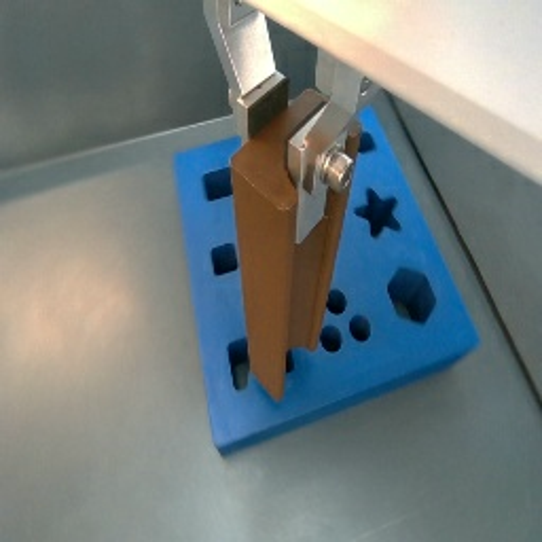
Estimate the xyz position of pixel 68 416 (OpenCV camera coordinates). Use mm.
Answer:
(-179, 99, 298)

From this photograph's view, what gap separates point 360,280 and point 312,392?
89mm

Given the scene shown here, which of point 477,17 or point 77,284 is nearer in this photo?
point 477,17

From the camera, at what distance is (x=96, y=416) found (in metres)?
0.298

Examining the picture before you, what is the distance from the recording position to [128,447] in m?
0.289

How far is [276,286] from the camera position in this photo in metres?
0.151

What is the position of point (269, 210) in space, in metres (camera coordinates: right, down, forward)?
(0.002, -0.017, 0.125)

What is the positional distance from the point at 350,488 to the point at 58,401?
0.269m

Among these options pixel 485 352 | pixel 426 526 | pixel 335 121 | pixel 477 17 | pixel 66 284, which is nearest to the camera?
pixel 477 17

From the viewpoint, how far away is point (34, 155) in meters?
0.404

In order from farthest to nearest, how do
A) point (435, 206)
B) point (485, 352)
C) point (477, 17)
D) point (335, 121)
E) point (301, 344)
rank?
point (435, 206) → point (485, 352) → point (301, 344) → point (335, 121) → point (477, 17)

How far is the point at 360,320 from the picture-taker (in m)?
0.287

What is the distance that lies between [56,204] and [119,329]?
0.506 ft

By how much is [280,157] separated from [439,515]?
27.2 centimetres

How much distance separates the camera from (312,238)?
0.160 m

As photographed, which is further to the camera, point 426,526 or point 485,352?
point 485,352

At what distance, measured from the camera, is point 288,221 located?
12.3 centimetres

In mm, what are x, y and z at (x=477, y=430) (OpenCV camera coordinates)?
(192, 109, 296)

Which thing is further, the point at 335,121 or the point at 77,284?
the point at 77,284

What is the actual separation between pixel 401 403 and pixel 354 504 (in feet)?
0.265

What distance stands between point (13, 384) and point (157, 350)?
0.134m

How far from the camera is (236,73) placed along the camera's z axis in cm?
11.9

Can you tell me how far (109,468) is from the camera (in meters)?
0.282
